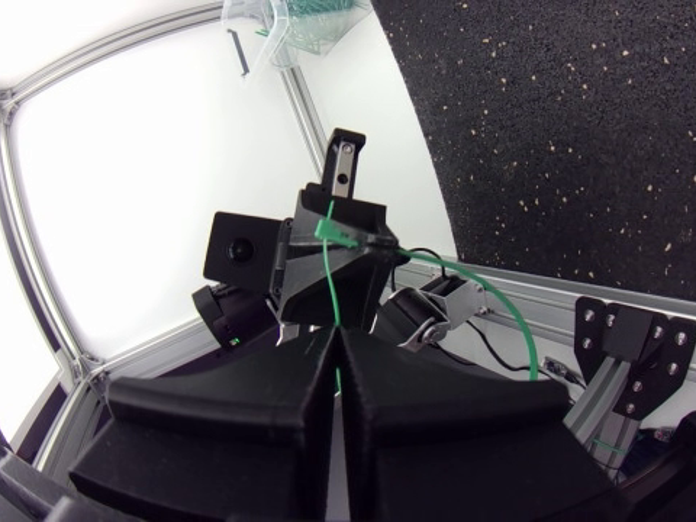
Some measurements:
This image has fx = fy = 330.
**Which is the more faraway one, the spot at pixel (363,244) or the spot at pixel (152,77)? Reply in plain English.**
The more distant is the spot at pixel (152,77).

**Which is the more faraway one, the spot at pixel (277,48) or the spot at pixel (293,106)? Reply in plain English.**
The more distant is the spot at pixel (293,106).

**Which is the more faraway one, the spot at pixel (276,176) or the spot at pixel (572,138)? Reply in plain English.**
The more distant is the spot at pixel (276,176).

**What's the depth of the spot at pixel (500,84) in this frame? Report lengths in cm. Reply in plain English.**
That's 29.9 centimeters.

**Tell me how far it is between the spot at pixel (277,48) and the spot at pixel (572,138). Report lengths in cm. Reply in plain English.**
That's roughly 42.5 centimeters.

